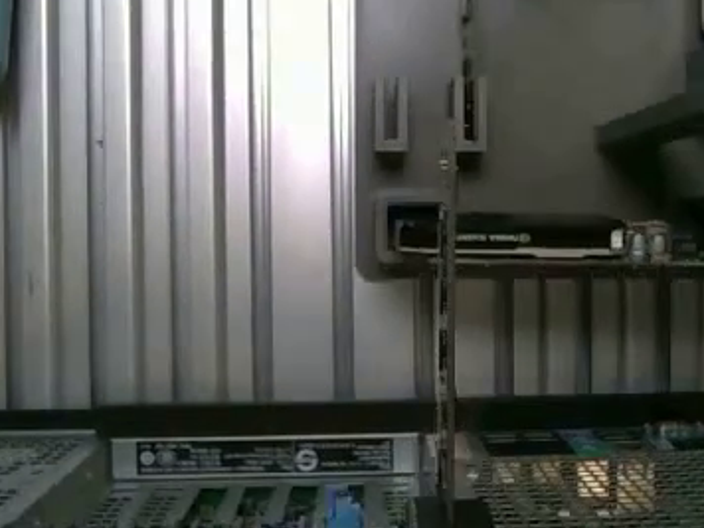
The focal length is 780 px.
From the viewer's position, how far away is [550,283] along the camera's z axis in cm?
38.4

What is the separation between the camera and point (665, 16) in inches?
14.47

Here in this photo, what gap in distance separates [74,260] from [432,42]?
0.202 meters

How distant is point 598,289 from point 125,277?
232 mm

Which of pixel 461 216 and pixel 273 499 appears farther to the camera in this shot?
pixel 273 499

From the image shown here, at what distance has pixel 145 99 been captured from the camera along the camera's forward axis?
0.378 meters

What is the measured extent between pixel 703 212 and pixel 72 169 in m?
0.298

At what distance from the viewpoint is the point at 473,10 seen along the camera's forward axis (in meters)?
0.368

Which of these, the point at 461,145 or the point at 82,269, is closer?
the point at 461,145

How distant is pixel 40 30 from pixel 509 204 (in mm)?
241

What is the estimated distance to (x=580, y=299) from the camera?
0.384 meters

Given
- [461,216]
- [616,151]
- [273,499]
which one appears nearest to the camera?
[461,216]

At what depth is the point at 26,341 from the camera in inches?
15.08

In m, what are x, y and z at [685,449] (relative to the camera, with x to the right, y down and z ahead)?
(0.143, 0.080, 0.330)

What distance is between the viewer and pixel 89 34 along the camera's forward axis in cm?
37.8

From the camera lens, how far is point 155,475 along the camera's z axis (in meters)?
0.369

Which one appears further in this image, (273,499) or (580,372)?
(580,372)

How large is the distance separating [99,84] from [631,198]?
0.264m

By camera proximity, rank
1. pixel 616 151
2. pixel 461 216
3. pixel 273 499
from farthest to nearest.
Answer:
pixel 616 151, pixel 273 499, pixel 461 216

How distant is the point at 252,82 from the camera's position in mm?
378

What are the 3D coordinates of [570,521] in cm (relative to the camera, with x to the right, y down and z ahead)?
(7.2, 8.4, 25.6)

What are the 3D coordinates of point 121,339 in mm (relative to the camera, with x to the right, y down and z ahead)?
(-111, 36, 383)

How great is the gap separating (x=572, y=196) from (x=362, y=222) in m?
0.102
